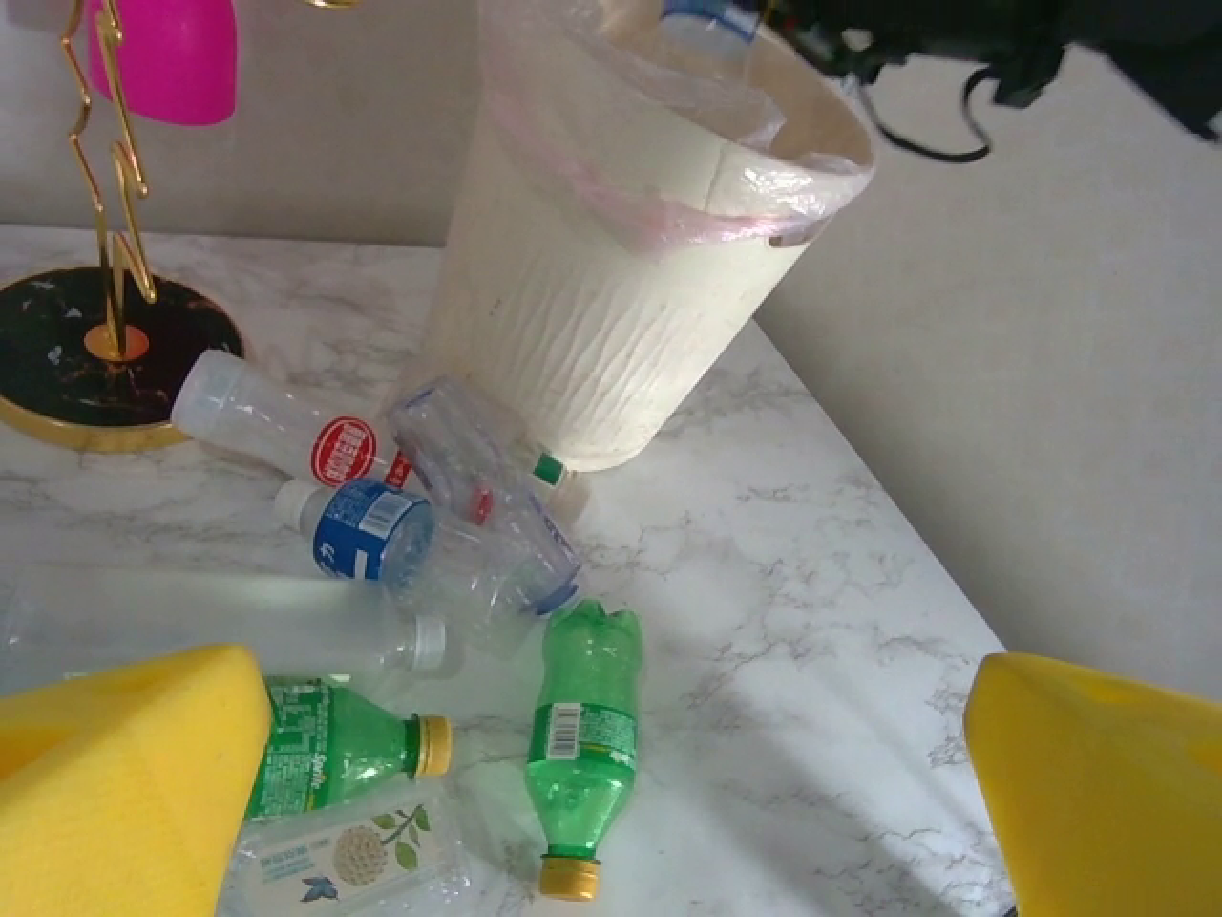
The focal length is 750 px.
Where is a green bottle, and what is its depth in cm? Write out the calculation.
Location: (583, 734)
Edges: (530, 742), (638, 758)
Span in pixels = √((638 − 530)² + (758 − 742)²) = 109 px
Real span ≈ 6.1 cm
Distance = focal length × real span ÷ span in pixels = 750 × 6.1 ÷ 109 = 42.0 cm
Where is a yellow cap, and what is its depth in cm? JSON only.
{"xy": [436, 746], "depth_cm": 38.4}
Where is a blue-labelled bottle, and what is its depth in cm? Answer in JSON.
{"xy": [361, 530], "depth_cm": 42.7}
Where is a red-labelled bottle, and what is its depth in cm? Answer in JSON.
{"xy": [344, 447], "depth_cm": 46.9}
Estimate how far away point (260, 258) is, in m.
0.624
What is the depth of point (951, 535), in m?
0.794
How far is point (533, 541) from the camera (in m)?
0.471
